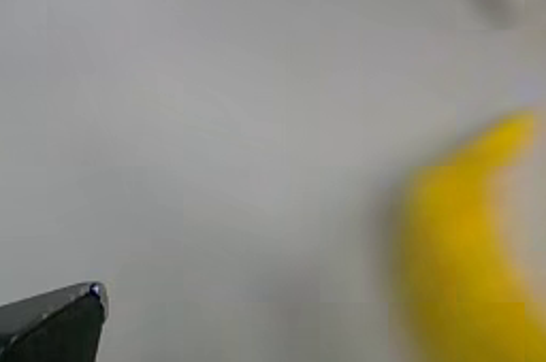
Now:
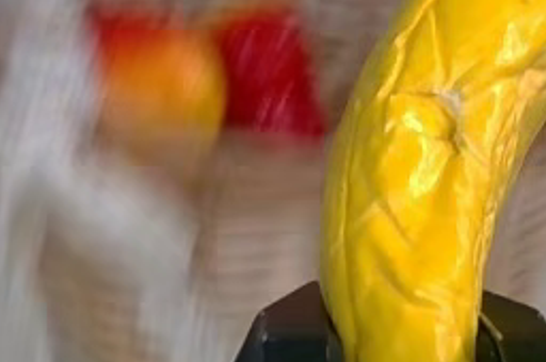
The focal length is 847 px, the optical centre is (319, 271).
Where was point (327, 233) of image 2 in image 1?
moved
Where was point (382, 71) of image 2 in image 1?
moved
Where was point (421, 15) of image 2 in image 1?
moved
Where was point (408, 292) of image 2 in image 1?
out of view
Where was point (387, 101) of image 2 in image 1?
moved
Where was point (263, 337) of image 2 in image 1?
on the gripper
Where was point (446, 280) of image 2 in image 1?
moved
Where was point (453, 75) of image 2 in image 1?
out of view
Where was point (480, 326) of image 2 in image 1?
on the gripper
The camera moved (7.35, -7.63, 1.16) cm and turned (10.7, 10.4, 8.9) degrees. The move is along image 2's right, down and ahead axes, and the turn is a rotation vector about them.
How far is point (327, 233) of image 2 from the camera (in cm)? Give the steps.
Match in image 1: it moved, so can't triangulate
Depth by eye ≈ 8.3 cm
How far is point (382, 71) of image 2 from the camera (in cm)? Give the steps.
Match in image 1: it moved, so can't triangulate
Depth by eye ≈ 8.5 cm
